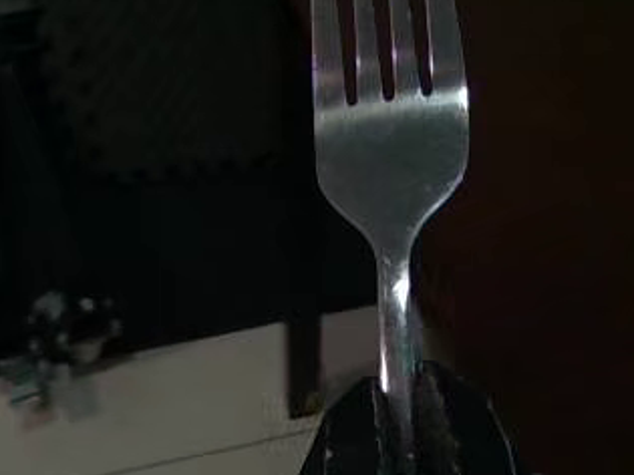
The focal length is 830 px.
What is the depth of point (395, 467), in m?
0.090
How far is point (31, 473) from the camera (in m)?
0.990
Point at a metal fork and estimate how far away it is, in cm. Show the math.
Position in the image: (391, 153)
Edges: (317, 154), (468, 148)
Size in the image = √((468 - 317)² + (154 - 148)²) = 151 px
Physical size ≈ 2.3 cm
Distance from the camera = focal length × physical size / size in the image = 830 × 2.3 / 151 = 12.6 cm
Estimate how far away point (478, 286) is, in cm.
38.6
